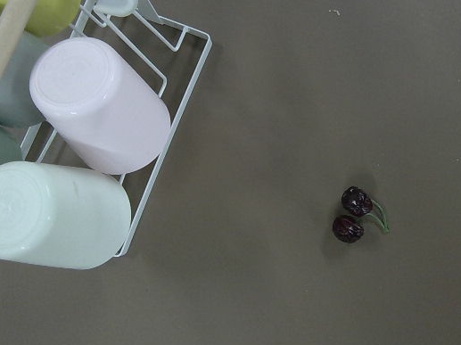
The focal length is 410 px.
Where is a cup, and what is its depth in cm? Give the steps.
Position in the image: (108, 114)
Opposite edges: (49, 50), (150, 161)
Size in the image = sqrt((150 - 49)^2 + (161 - 50)^2) = 150 px
True size ≈ 9.8 cm
Depth = focal length * true size / size in the image = 410 * 9.8 / 150 = 26.8 cm
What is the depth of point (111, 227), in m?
0.29
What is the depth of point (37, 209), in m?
0.23
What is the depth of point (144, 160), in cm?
30.2
